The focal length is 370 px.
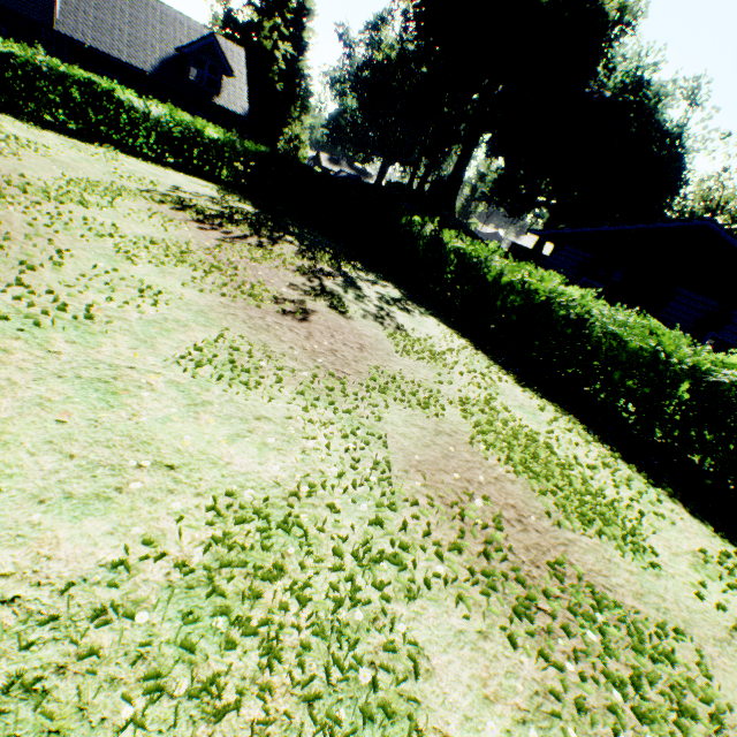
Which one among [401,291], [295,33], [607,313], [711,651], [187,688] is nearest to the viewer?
[187,688]

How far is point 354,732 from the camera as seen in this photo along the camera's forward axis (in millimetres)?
2137

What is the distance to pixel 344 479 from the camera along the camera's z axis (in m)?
3.93

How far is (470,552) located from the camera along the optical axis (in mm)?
3578

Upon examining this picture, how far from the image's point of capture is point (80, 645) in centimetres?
204

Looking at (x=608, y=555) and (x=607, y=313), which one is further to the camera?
(x=607, y=313)

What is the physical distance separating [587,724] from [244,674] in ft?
7.90

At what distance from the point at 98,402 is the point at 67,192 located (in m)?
8.01

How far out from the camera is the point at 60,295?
500 centimetres

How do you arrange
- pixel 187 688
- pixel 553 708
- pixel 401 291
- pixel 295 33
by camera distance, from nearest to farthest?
1. pixel 187 688
2. pixel 553 708
3. pixel 401 291
4. pixel 295 33

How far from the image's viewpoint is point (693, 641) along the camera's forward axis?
11.9 feet

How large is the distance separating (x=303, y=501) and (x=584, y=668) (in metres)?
2.67

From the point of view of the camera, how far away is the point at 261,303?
723cm

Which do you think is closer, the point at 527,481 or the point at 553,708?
the point at 553,708

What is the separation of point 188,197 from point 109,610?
14.2 meters

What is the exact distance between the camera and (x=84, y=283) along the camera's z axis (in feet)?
18.1

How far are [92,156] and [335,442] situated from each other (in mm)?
15708

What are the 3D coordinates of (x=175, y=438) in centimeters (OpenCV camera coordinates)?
(-192, 69, 366)

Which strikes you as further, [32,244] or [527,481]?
[32,244]

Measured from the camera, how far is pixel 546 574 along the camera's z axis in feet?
12.1

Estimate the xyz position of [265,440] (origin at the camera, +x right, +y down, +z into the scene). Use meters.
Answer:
(-1.14, 0.80, 4.08)

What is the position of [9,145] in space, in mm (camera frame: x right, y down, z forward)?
(-10305, -6401, 10586)

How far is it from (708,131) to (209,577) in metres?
63.4
